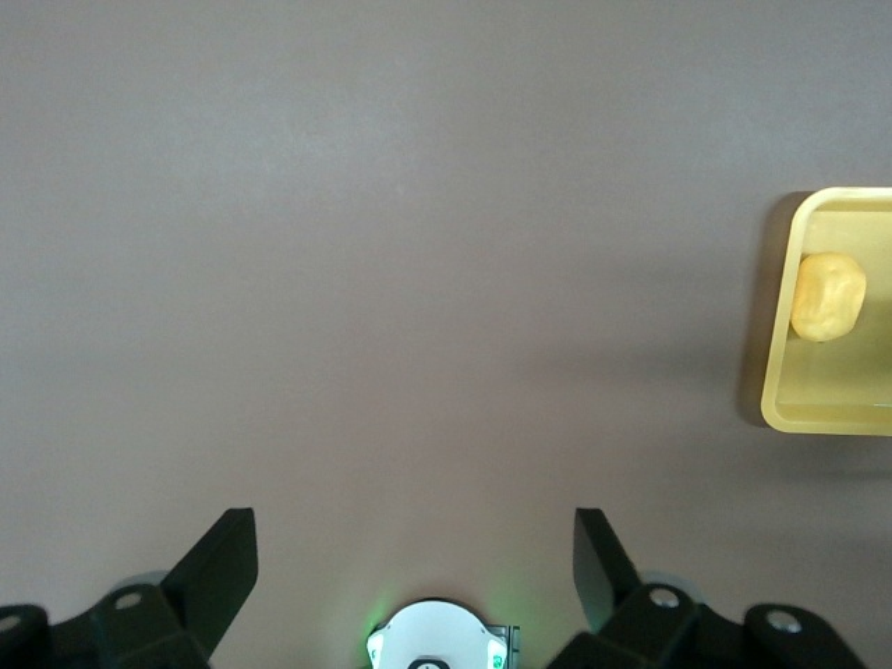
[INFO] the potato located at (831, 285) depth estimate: 52.7 centimeters.
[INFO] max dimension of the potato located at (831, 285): 9.0 centimeters.
